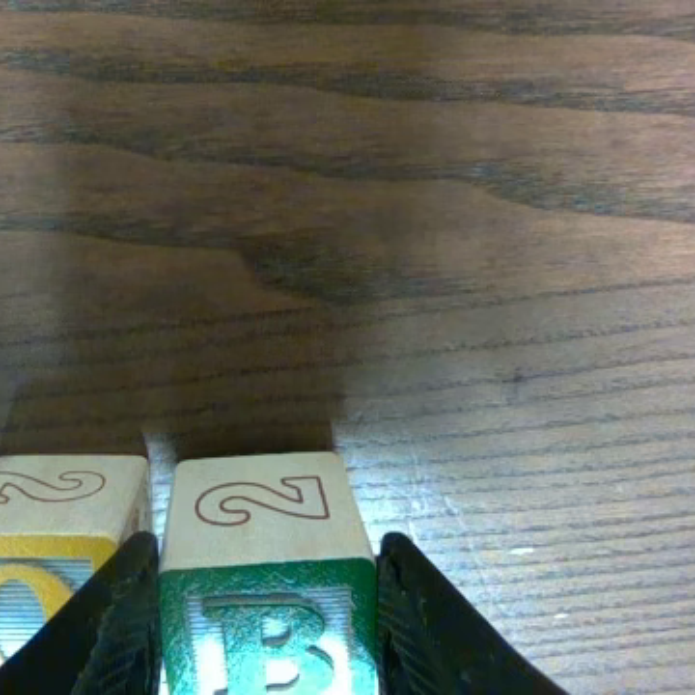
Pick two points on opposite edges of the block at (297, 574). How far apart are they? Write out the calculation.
Physical size ≈ 2.8 cm
Opposite edges: (161, 574), (375, 574)
Size in pixels = 375 - 161 = 214 px
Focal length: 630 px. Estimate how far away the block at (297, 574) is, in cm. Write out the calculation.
Distance from the camera = focal length * physical size / size in pixels = 630 * 2.8 / 214 = 8.2 cm
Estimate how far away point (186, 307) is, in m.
0.112
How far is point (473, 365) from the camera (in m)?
0.116
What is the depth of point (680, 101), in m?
0.107
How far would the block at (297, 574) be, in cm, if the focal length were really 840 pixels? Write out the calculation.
Distance from the camera = focal length * physical size / size in pixels = 840 * 2.8 / 214 = 11.0 cm
